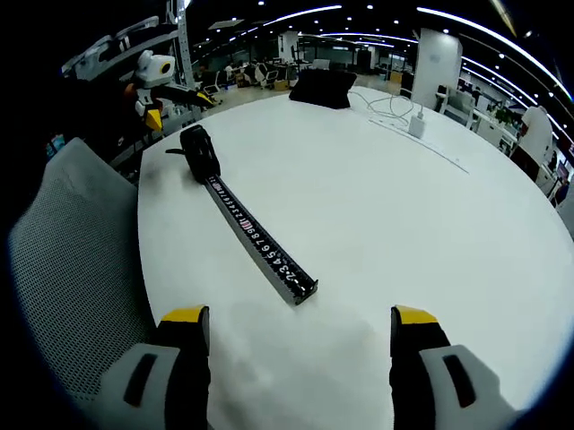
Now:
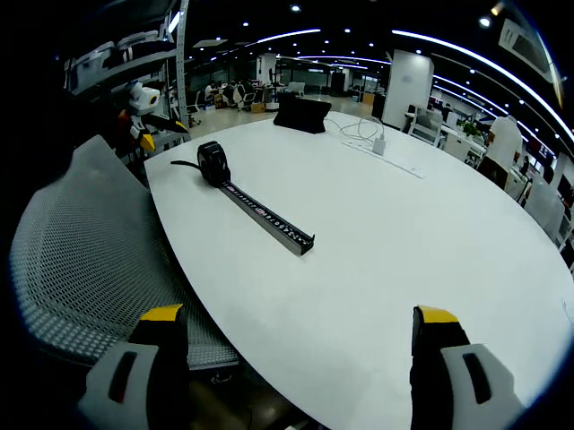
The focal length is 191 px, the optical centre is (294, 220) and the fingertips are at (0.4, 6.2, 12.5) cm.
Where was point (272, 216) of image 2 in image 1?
[257, 229]
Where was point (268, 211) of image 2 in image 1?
[254, 222]
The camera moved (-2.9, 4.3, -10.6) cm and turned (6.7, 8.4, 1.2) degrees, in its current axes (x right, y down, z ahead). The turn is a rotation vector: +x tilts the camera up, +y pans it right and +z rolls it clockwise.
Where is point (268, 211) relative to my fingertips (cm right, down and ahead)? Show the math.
Match in image 1: (254, 222)
Lens distortion: small
With the camera's turn undone = (254, 222) rotated by (-6.7, -8.4, -1.2) degrees = (223, 246)
Shift in x = 223 - 268 = -45 px
Pixels from centre = 223 - 294 = -71 px
Depth = (focal length * move right - pixels from centre * move ahead) / shift = (191 * (-2.9) - (-71) * (-10.6)) / (-45) = (-553.9 - 752.6) / (-45) = -1306.5 / (-45) = 29.0 cm
Right of the camera = (x - centre x) * depth / focal length = (268 - 294) * 29.0 / 191 = -3.9 cm
Down from the camera = (y - centre y) * depth / focal length = (211 - 220) * 29.0 / 191 = -1.4 cm
Offset = (right, down, depth) - fingertips = (-3.9, -1.4, 29.0) - (0.4, 6.2, 12.5) = (-4.3, -7.6, 16.5) cm
Would the fingertips close on that exact spot? no
